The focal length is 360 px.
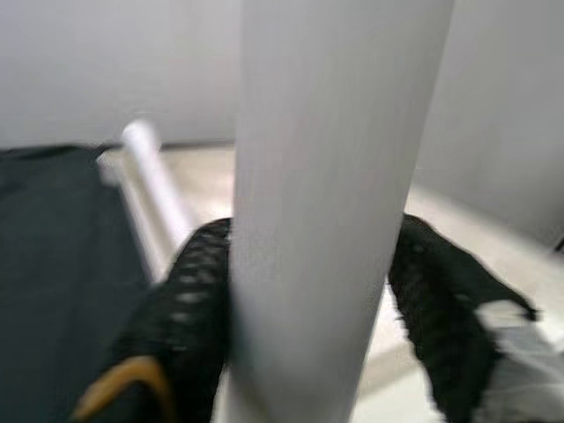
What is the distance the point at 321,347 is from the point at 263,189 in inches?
1.31

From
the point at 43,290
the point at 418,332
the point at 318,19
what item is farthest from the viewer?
the point at 43,290

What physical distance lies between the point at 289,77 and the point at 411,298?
53 millimetres

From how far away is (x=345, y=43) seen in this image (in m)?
0.054

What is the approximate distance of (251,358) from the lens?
72 millimetres

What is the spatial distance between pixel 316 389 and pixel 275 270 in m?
0.029

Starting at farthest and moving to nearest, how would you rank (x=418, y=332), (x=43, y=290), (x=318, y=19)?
1. (x=43, y=290)
2. (x=418, y=332)
3. (x=318, y=19)

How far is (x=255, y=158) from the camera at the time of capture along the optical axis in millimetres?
63

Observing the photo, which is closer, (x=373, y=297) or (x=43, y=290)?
(x=373, y=297)

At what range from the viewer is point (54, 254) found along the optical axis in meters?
0.333

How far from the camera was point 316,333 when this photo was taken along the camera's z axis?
6.8 centimetres

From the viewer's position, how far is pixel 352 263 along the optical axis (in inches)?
2.55

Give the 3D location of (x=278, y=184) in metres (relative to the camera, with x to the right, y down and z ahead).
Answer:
(0.000, -0.004, 0.061)

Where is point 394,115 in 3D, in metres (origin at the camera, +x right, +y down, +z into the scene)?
(0.019, -0.015, 0.059)

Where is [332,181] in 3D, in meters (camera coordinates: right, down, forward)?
(0.008, -0.004, 0.059)

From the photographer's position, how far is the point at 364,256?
0.215 ft

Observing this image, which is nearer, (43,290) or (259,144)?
(259,144)

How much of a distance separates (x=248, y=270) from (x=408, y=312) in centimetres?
3.7

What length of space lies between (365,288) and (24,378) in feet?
0.805

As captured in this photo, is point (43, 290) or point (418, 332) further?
point (43, 290)

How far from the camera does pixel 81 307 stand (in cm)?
27.6

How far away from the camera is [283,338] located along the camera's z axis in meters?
0.068
